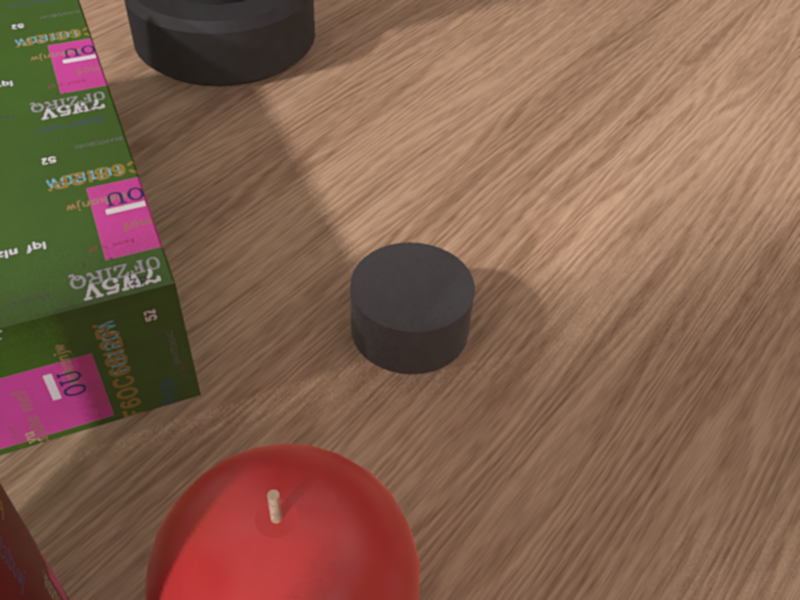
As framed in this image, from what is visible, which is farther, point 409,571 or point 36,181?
point 36,181

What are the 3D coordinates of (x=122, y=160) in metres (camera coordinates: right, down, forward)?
(-0.094, -0.047, 0.284)

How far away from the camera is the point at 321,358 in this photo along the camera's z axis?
0.989 ft

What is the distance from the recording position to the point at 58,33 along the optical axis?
13.34 inches

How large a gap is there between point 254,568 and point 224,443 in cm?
9.7

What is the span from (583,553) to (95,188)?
193 mm

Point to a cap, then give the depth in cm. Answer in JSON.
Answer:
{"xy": [411, 307], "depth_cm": 28.8}

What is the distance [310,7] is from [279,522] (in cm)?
30.8

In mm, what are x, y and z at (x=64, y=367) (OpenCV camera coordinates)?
(-101, 20, 253)

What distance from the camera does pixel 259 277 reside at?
32.8 centimetres

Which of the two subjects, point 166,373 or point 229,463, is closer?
point 229,463

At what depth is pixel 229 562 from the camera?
183 millimetres

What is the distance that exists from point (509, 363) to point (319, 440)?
75mm

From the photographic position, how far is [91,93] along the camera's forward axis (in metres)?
0.311

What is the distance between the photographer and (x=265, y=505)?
0.191 m

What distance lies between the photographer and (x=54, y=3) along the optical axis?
0.355 m

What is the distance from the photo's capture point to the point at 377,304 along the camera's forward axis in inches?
11.36

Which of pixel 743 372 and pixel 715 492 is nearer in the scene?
pixel 715 492
